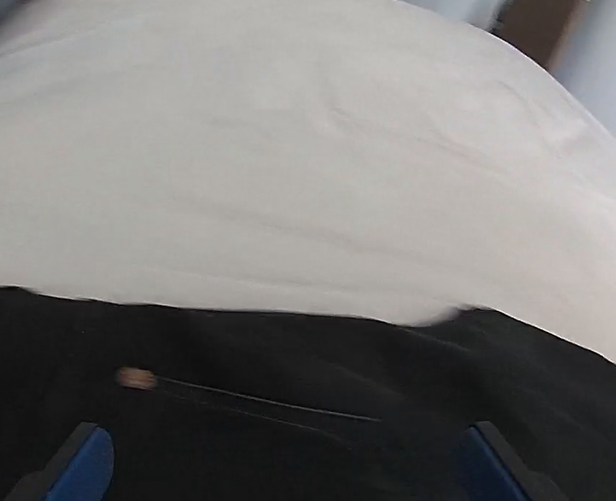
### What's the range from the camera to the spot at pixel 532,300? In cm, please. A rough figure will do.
35 centimetres.

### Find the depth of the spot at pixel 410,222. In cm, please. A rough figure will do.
38 centimetres.

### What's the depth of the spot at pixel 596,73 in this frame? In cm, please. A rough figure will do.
212 centimetres.

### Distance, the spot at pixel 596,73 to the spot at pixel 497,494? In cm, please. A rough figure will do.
287 centimetres.

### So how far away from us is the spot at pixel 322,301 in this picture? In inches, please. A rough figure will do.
11 inches.

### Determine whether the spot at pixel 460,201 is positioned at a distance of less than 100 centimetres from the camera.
Yes.

